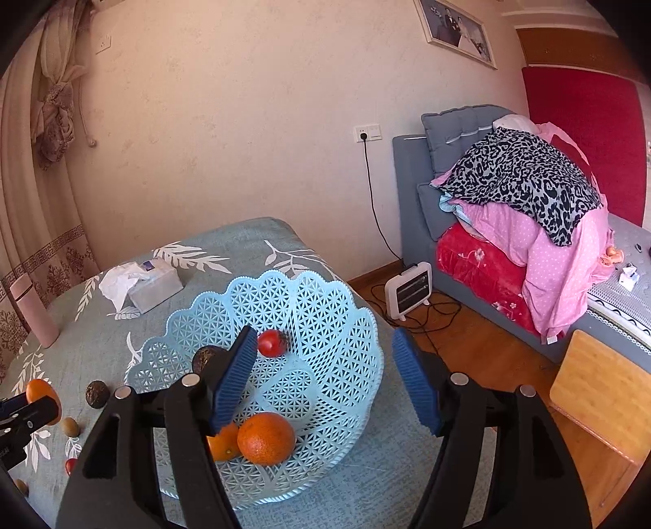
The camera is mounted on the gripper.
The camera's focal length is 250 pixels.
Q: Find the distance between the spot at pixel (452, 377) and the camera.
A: The camera is 7.2 cm from the spot at pixel (452, 377).
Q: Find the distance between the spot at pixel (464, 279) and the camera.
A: The camera is 114.1 cm from the spot at pixel (464, 279).
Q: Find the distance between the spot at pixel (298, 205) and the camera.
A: The camera is 121.8 cm from the spot at pixel (298, 205).
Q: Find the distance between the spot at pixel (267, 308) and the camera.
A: The camera is 24.9 cm from the spot at pixel (267, 308).
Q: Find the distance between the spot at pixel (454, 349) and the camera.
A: The camera is 100.9 cm from the spot at pixel (454, 349).
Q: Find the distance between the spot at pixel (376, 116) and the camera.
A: The camera is 120.0 cm from the spot at pixel (376, 116).
